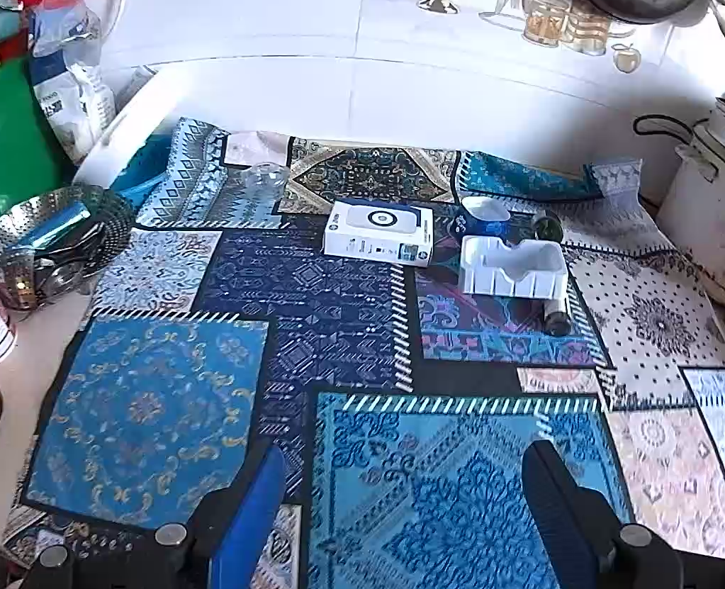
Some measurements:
Query: Compute the depth of the white plastic tray at (512, 268) in camera coordinates. (Unit: centimetres) Return JSON.
Result: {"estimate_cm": 42.7}
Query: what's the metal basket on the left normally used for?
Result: Holding small items
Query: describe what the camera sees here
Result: A patchwork-patterned cloth covers a surface with a small white product box, a white plastic tray and a few small items on it, with a metal basket of odds and ends at the left and two gripper fingers at the bottom.
Query: What's the range from the camera to the white box at (379, 232) in centimetres? Return JSON.
Result: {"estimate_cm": 45.0}
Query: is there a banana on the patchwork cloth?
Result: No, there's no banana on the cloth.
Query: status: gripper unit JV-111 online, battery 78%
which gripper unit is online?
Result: The gripper unit online is JV-111.
Query: Can you tell how far the little dark bottle at (555, 313) is from the camera in centimetres? Return JSON.
Result: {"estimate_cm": 39.3}
